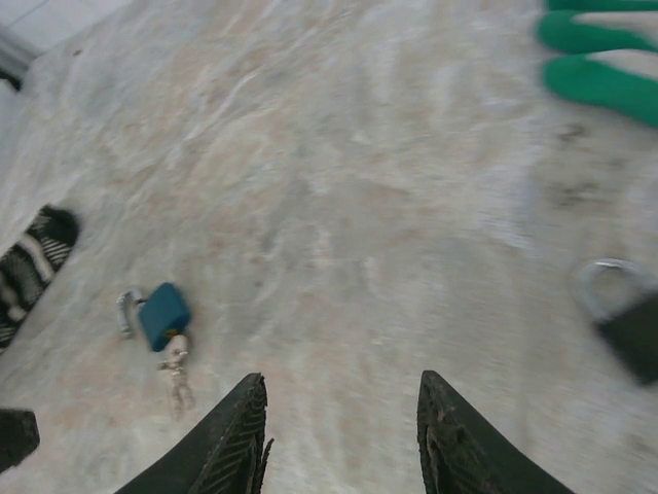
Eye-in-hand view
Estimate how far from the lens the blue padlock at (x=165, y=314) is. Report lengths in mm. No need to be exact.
About 279 mm.
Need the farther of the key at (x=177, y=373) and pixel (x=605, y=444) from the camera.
That would be the key at (x=177, y=373).
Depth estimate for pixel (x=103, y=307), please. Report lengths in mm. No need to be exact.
The camera is 339 mm from pixel (x=103, y=307).
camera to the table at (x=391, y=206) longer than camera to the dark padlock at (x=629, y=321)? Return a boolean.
true
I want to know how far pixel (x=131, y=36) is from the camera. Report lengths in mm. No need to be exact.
It's roughly 490 mm from the lens.
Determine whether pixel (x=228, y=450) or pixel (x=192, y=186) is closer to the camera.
Pixel (x=228, y=450) is closer to the camera.
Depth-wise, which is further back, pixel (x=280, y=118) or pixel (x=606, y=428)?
Pixel (x=280, y=118), it's more distant.
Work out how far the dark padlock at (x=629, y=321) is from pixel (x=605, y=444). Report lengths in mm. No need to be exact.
49 mm or so.
